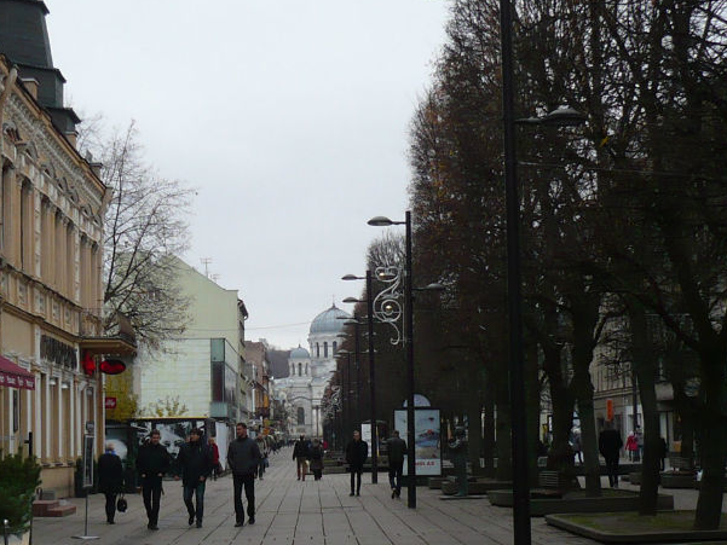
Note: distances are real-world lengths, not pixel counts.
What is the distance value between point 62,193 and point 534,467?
15131mm

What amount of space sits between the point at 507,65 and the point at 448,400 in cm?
5597

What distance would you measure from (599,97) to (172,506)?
1783 centimetres

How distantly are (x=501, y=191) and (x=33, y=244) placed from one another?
43.2 feet

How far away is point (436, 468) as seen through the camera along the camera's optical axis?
4473 centimetres

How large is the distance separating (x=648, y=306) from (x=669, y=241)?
1.32 metres

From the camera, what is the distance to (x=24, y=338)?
34.6m

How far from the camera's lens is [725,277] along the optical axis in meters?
30.9

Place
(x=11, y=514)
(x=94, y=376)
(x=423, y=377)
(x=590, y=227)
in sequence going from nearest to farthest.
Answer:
(x=11, y=514) → (x=590, y=227) → (x=94, y=376) → (x=423, y=377)

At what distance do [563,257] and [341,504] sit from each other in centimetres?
1617

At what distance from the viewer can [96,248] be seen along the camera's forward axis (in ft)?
158

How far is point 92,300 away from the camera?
155 ft

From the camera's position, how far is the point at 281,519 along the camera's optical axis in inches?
1181

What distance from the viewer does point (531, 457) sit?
39839 mm

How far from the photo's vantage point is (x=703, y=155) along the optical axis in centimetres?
1386

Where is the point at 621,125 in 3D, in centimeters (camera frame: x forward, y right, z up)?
(2296, 393, 226)

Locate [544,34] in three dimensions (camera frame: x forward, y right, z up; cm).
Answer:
(2432, 294, 389)

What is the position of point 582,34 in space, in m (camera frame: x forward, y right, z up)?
(23.69, 3.45, 3.78)

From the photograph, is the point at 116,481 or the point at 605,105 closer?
the point at 605,105

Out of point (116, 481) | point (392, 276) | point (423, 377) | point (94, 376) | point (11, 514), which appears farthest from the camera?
point (423, 377)

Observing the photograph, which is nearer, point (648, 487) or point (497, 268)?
point (648, 487)

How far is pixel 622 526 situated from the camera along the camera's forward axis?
74.5 ft
